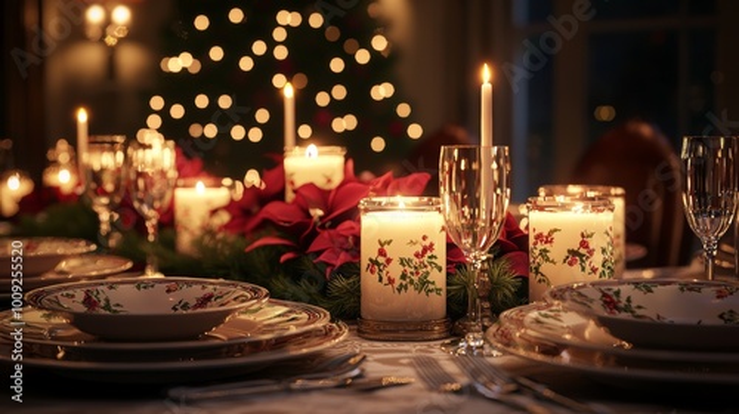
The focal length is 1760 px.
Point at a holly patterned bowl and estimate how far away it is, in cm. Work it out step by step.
Pixel: (147, 305)
Edge pixels: (31, 305), (268, 296)
Size in the image = √((268 − 31)² + (305 − 296)²) = 237 px
True size ≈ 21.9 cm
Distance = focal length × true size / size in the image = 1760 × 21.9 / 237 = 162.6 cm
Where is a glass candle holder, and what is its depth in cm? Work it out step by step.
Pixel: (402, 268)
Edge pixels: (401, 197), (405, 339)
Size in the image = √((405 − 401)² + (339 − 197)²) = 142 px
True size ≈ 13.9 cm
Distance = focal length × true size / size in the image = 1760 × 13.9 / 142 = 172.3 cm
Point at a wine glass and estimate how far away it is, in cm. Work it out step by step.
Pixel: (473, 218)
Edge pixels: (472, 352), (475, 145)
Size in the image = √((475 − 472)² + (352 − 145)²) = 207 px
True size ≈ 19.2 cm
Distance = focal length × true size / size in the image = 1760 × 19.2 / 207 = 163.2 cm
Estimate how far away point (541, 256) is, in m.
1.78
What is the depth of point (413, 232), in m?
1.72
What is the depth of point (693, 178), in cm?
175.5
